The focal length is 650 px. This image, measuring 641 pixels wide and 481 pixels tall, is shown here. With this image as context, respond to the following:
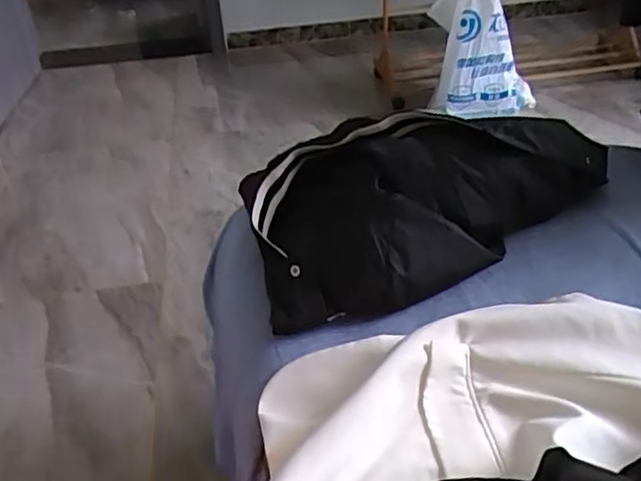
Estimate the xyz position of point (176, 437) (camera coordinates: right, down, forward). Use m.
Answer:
(-0.279, 0.381, 1.259)

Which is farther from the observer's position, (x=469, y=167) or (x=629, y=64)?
(x=629, y=64)

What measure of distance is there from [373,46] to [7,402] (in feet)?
6.101

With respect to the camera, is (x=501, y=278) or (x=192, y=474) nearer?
(x=501, y=278)

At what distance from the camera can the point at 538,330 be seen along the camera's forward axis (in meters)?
0.681

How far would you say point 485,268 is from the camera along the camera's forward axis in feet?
2.544

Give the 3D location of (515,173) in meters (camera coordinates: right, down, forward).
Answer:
(0.241, -0.083, 0.800)

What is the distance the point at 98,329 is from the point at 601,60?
6.276ft

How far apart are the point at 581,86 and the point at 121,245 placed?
1.652m

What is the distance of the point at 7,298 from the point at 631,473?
1.472 m

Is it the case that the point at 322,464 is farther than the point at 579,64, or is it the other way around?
the point at 579,64

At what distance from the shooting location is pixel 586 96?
227.7cm

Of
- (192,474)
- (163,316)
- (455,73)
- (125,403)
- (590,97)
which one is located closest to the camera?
(192,474)

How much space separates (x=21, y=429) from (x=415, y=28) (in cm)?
216.5

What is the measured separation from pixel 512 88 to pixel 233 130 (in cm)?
91.9

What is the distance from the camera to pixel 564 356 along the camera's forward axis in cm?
66.8

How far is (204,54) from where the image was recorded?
111.10 inches

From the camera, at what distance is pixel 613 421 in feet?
2.017

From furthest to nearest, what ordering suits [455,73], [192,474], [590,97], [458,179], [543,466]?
[590,97]
[455,73]
[192,474]
[458,179]
[543,466]

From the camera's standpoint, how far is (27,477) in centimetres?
120.1

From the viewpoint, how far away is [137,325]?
1493 mm

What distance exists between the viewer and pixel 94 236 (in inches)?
71.20

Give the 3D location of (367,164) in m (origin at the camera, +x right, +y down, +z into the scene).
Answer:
(0.056, -0.092, 0.781)
